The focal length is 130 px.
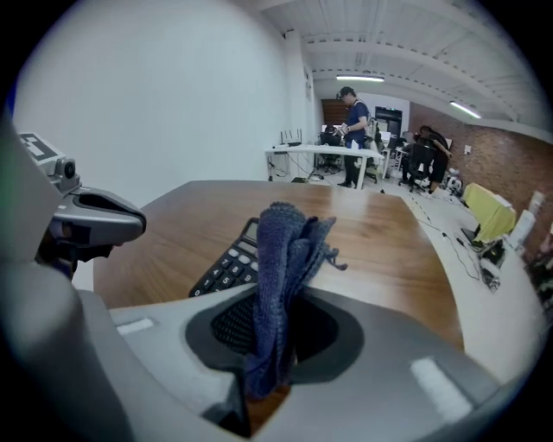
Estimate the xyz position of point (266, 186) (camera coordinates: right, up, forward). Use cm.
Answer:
(-3.7, 12.5, 45.1)

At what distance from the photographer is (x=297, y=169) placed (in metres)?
2.128

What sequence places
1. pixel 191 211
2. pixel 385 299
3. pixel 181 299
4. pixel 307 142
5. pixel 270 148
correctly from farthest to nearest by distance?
pixel 307 142
pixel 270 148
pixel 191 211
pixel 181 299
pixel 385 299

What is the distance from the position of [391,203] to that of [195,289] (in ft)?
1.545

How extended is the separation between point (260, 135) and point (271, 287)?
1.528 m

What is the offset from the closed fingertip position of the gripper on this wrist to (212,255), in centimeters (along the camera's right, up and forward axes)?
(-10.4, -0.5, 9.9)

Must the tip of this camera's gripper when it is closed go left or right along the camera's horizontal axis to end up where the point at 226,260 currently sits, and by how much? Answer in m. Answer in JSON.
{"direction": "left", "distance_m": 0.060}

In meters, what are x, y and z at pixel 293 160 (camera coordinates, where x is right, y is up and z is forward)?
(0.252, 0.952, 1.902)

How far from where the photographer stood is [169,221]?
31.4 cm

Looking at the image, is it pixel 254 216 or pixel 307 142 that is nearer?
pixel 254 216

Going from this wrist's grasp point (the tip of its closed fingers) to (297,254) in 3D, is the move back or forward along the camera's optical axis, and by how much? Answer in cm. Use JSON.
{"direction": "back", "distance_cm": 2.6}

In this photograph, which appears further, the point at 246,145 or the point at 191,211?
the point at 246,145

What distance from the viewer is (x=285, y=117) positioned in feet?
5.478

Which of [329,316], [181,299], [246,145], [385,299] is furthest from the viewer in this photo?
[246,145]

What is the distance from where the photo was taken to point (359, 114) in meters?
1.271

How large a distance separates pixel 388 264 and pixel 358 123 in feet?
6.622

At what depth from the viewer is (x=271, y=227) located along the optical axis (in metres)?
0.078

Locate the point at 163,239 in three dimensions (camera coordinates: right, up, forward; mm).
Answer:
(-267, -43, 248)

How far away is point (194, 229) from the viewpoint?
0.273 metres

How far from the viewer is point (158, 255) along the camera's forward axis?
0.681 feet

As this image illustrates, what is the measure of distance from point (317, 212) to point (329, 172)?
128.86 inches

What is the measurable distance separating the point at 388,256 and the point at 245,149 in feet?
4.175

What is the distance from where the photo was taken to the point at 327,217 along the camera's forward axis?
0.267 m

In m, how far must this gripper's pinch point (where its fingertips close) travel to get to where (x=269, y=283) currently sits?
0.042

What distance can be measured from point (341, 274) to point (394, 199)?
12.99 inches

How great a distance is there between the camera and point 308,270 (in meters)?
0.083

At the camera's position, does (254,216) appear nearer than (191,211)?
Yes
